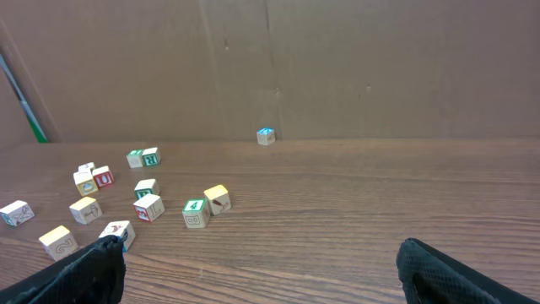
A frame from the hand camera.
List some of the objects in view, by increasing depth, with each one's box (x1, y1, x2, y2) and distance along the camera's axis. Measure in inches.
wooden alphabet block: [39, 225, 78, 261]; 14.6 in
wooden alphabet block: [182, 198, 210, 228]; 15.2 in
wooden alphabet block: [204, 185, 232, 215]; 16.2 in
wooden alphabet block: [133, 194, 165, 222]; 16.4 in
wooden alphabet block: [69, 197, 102, 225]; 17.3 in
wooden alphabet block: [0, 200, 35, 226]; 18.1 in
wooden alphabet block: [134, 179, 159, 199]; 18.3 in
wooden alphabet block: [73, 171, 98, 197]; 20.6 in
wooden alphabet block: [92, 166, 114, 188]; 21.5 in
wooden alphabet block: [78, 162, 95, 172]; 22.8 in
wooden alphabet block: [127, 149, 143, 168]; 23.8 in
wooden alphabet block: [143, 147, 161, 166]; 23.8 in
wooden alphabet block: [257, 128, 275, 145]; 24.5 in

